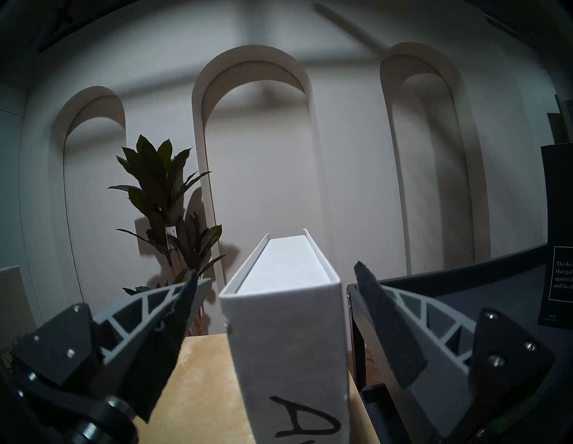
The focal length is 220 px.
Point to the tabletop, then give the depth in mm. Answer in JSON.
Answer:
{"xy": [204, 388], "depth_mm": 353}

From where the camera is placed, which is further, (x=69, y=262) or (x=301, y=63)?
(x=69, y=262)

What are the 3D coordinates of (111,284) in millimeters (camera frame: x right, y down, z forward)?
(-1366, 485, 1553)

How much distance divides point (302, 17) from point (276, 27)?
21.1cm

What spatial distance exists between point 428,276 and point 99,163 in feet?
7.01

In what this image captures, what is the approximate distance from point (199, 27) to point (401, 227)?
6.573ft

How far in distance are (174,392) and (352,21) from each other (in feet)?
7.12

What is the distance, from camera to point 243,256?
1600 mm

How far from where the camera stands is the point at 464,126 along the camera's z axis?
1533 mm

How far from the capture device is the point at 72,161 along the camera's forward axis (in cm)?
149.5

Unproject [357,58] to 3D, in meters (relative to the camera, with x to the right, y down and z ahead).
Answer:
(0.516, -1.142, 1.361)

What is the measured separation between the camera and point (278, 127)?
5.104 ft

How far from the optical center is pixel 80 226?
59.95 inches

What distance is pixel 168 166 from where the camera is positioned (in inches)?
44.69

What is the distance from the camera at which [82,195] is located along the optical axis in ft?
4.96

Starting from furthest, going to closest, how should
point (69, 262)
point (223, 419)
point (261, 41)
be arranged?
point (69, 262) > point (261, 41) > point (223, 419)

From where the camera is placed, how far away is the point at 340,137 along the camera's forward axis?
138.5 cm

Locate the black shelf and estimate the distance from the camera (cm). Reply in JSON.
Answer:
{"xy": [449, 279], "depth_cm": 40.6}

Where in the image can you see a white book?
[285, 338]

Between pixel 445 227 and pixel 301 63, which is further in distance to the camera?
pixel 445 227
